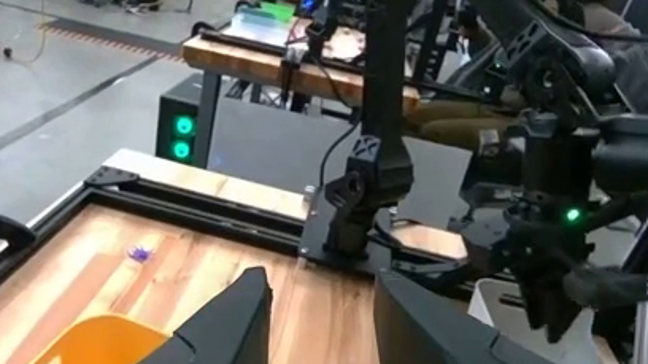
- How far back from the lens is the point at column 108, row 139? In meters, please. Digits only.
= 2.87
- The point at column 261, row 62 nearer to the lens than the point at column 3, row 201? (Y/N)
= Y.
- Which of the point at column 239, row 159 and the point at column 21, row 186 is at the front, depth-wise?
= point at column 239, row 159
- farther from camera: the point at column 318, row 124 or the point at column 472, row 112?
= point at column 472, row 112
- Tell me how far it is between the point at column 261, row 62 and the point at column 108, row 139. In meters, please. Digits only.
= 1.59
